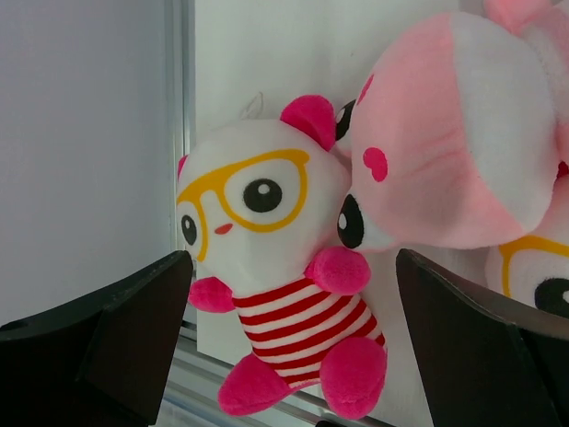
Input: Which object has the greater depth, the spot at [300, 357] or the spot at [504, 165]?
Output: I think the spot at [300, 357].
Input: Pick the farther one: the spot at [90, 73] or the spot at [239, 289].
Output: The spot at [90, 73] is further.
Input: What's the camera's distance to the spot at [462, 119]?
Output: The camera is 13.6 cm from the spot at [462, 119].
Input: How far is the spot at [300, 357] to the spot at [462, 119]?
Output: approx 16.6 cm
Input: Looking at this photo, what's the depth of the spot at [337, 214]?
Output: The camera is 21.6 cm from the spot at [337, 214].
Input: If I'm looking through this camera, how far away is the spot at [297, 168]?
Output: The camera is 20.4 cm from the spot at [297, 168].
